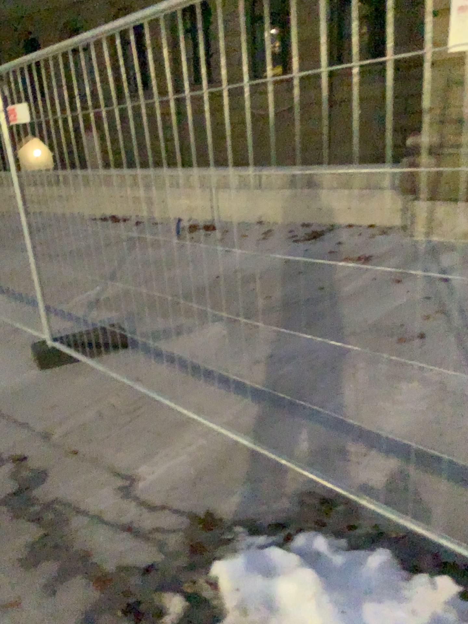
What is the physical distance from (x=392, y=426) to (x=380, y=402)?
25 centimetres

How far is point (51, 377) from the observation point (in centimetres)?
352

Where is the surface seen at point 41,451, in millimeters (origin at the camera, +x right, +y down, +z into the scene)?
(-996, 758, 2666)

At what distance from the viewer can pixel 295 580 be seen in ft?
5.35

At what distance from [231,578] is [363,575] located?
43 centimetres

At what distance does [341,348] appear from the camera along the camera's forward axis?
3617 mm

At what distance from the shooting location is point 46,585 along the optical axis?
72.4 inches

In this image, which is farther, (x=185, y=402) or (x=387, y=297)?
(x=387, y=297)

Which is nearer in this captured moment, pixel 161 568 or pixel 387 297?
pixel 161 568

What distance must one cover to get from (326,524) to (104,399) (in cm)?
166

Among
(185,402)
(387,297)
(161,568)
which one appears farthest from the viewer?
(387,297)

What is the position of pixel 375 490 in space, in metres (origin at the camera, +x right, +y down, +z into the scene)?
(0.59, 0.76, 2.11)

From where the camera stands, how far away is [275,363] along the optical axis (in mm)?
3447

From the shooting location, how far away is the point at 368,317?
414 cm

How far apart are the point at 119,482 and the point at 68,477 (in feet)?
0.87

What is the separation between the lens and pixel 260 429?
2666 millimetres

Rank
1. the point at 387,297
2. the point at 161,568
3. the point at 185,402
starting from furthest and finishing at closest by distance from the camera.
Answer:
1. the point at 387,297
2. the point at 185,402
3. the point at 161,568

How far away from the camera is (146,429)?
110 inches

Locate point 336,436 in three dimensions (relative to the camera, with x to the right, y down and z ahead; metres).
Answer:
(0.52, 0.66, 2.59)

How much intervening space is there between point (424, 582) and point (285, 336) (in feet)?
7.92

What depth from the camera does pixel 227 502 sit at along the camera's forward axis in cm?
216

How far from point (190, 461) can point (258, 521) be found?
55 cm
